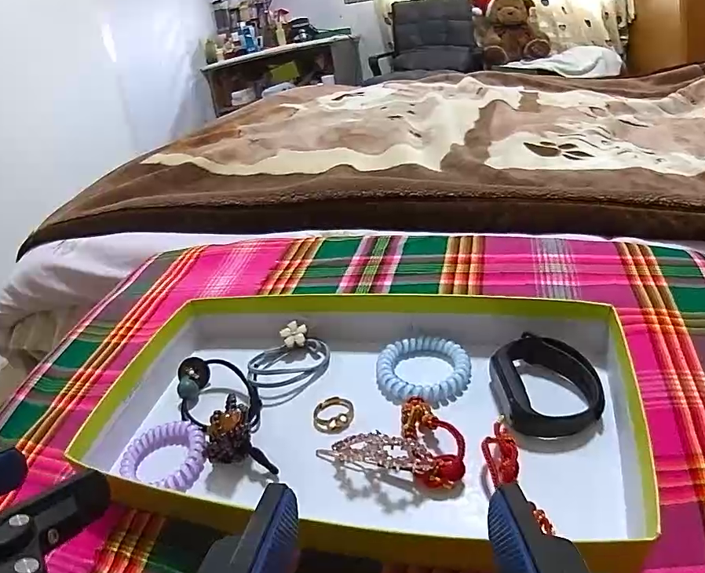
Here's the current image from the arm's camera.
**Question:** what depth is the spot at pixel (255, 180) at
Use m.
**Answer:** 0.803 m.

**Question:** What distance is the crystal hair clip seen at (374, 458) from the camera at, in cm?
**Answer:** 21.6 cm.

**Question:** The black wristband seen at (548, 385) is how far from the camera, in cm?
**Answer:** 24.1 cm.

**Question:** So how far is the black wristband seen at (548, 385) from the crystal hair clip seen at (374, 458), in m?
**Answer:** 0.103 m.

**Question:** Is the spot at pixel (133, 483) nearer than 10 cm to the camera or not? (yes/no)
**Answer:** No.

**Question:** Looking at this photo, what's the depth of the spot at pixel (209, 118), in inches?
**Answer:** 94.0 in.

